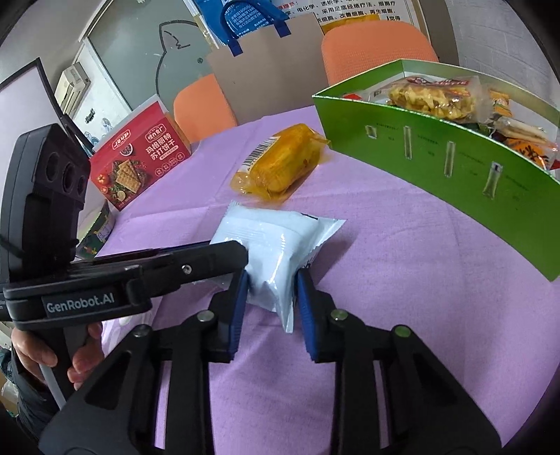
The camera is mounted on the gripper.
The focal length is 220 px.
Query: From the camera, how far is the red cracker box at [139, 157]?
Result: Approx. 38.8 centimeters
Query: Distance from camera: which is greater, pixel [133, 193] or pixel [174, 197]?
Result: Pixel [133, 193]
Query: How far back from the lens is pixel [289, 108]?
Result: Approx. 69.6 centimeters
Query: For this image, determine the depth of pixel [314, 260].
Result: Approx. 15.2 centimeters
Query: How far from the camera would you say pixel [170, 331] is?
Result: Approx. 7.0 centimeters
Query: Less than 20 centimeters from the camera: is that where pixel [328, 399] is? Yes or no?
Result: Yes
